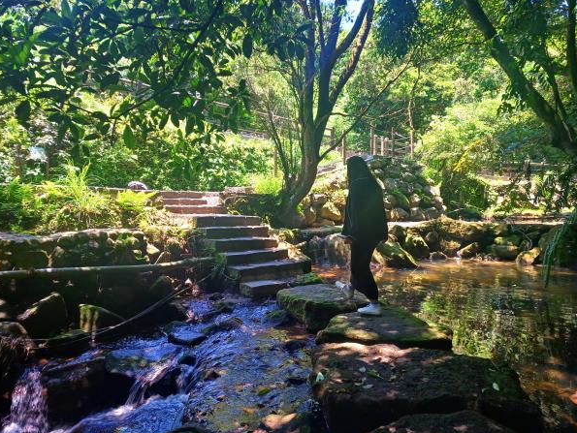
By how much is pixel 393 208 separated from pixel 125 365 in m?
12.8

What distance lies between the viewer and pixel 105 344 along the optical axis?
184 inches

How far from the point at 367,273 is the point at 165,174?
9.04 meters

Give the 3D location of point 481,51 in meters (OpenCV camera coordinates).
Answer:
(5.40, -4.62, 10.59)

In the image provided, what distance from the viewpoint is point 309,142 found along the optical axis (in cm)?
1023

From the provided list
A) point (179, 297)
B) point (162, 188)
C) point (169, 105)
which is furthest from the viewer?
point (162, 188)

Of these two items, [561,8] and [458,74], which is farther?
[458,74]

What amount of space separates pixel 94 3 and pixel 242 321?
4293 mm

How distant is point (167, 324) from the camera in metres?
5.35

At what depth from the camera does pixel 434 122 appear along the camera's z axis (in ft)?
70.8

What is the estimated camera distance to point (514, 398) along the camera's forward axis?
2542 mm

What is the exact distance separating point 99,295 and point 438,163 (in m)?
16.6

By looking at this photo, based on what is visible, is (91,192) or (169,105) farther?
(91,192)

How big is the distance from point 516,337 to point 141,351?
4.93m

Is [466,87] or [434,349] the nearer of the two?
[434,349]

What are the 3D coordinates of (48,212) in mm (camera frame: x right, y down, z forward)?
(-4131, -67, 6387)

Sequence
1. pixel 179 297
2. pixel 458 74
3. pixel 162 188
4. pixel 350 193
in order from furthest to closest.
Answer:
pixel 458 74, pixel 162 188, pixel 179 297, pixel 350 193

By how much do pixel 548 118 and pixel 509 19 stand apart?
230cm

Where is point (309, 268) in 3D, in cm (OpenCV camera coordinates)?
(47, 115, 822)

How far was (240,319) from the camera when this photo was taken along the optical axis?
17.6 feet

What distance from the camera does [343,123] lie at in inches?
1094

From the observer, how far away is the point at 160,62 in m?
2.33

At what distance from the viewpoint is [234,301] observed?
20.4ft
